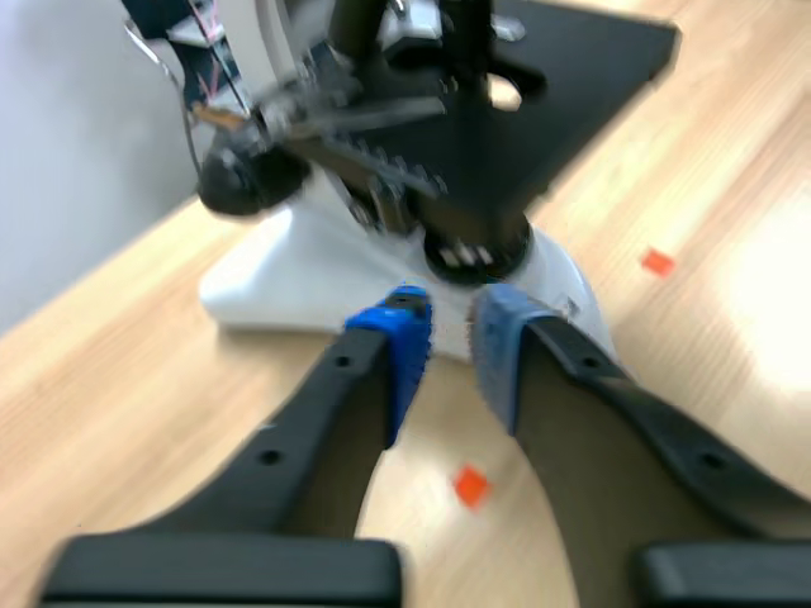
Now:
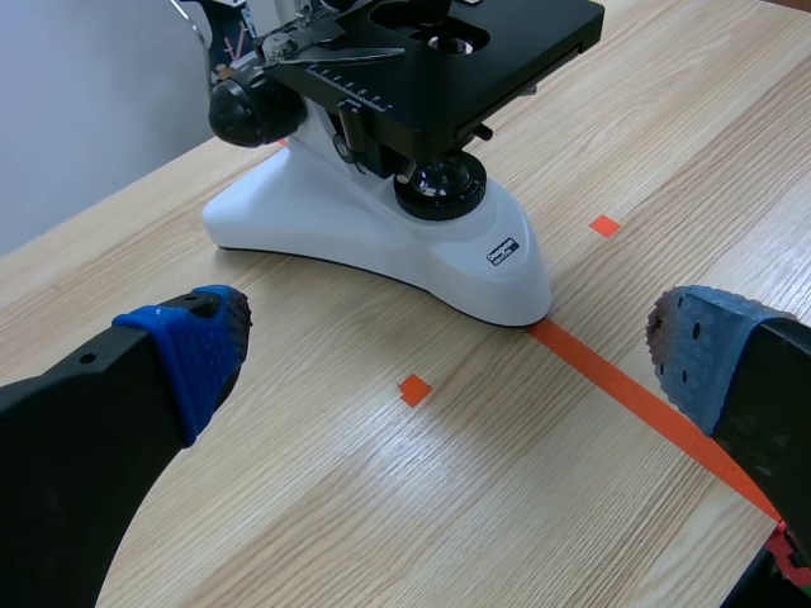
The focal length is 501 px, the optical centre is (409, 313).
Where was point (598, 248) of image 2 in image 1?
[657, 293]
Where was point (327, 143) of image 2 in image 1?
[339, 206]
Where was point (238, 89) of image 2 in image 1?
[233, 157]
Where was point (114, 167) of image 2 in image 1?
[96, 221]
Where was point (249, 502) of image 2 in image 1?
out of view
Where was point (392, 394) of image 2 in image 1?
[447, 495]
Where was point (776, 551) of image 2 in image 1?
out of view
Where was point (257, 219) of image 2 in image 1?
[265, 297]
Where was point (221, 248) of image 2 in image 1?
[222, 328]
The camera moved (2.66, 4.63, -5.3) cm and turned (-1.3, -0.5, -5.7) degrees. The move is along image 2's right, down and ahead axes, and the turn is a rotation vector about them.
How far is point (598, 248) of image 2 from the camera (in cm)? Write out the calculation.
In image 1: (657, 293)
Lens distortion: small
Without the rotation = (657, 293) rotated by (1.3, 0.5, 5.7) degrees = (664, 307)
Disparity in x = 664 - 598 = 66 px
Pixels from centre = 664 - 409 = 255 px
Depth = (focal length * move right - pixels from centre * move ahead) / disparity = (501 * 2.66 - 255 * (-5.3)) / 66 = (1332.66 - (-1351.5)) / 66 = 2684.16 / 66 = 40.7 cm
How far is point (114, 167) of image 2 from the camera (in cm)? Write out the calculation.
In image 1: (96, 221)
Lens distortion: small
Without the rotation = (96, 221) rotated by (1.3, 0.5, 5.7) degrees = (112, 179)
Disparity in y = 179 - 167 = 12 px
Pixels from centre = 179 - 313 = -134 px
Depth = (focal length * move down - pixels from centre * move ahead) / disparity = (501 * 4.63 - (-134) * (-5.3)) / 12 = (2319.63 - 710.2) / 12 = 1609.43 / 12 = 134.1 cm
